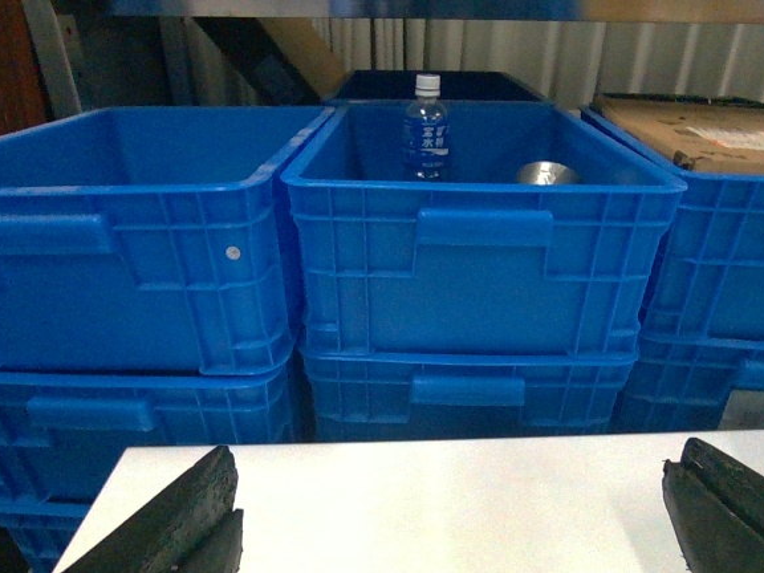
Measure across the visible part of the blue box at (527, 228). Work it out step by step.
Actual size ≈ 29.2 cm
Opposite edges: (299, 228), (666, 228)
Apparent size = 666 - 299 = 367 px
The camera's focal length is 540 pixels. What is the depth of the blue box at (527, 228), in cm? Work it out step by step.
Depth = focal length · actual size / apparent size = 540 · 29.2 / 367 = 43.0 cm
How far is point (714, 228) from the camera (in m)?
0.463
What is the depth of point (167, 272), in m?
0.404
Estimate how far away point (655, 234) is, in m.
0.428
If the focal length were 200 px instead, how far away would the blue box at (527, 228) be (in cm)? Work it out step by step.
Depth = focal length · actual size / apparent size = 200 · 29.2 / 367 = 15.9 cm
